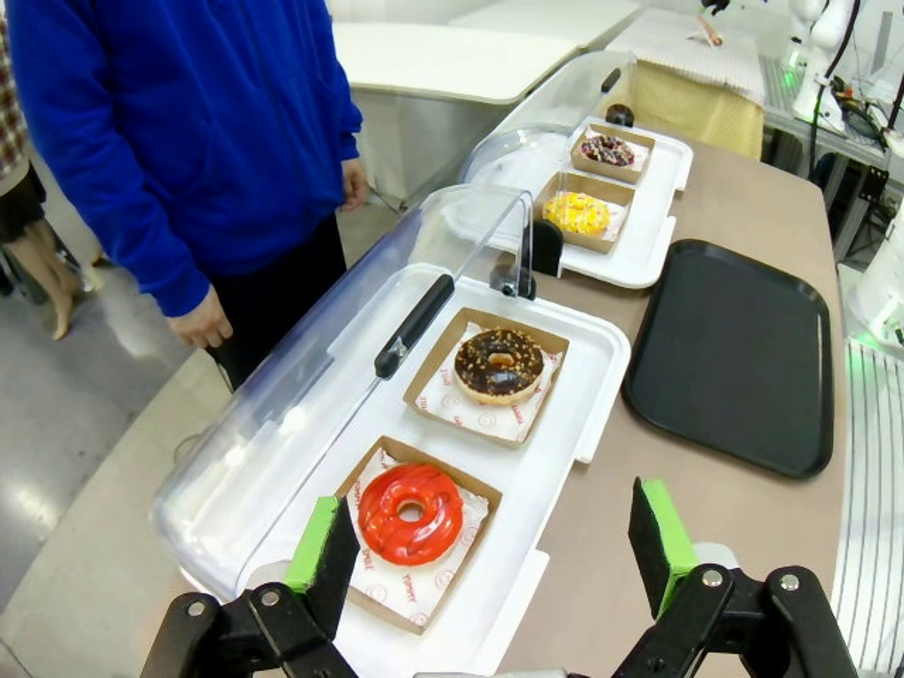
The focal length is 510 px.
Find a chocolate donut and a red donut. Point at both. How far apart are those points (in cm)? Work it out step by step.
Chocolate donut: pixel (500, 360), depth ≈ 53.6 cm
Red donut: pixel (406, 543), depth ≈ 39.9 cm
Gap in the image plane ≈ 17.1 cm
Depth gap = 53.6 - 39.9 = 13.7 cm
Straight-line distance = √(gap in the image plane² + depth gap²) = √(17.1² + 13.7²) = 21.9 cm
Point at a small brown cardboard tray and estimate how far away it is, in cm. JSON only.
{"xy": [403, 452], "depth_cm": 46.8}
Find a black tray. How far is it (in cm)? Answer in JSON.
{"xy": [729, 373], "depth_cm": 54.6}
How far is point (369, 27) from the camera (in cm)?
158.7
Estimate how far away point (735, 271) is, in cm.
65.8
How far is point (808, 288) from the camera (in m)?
0.62
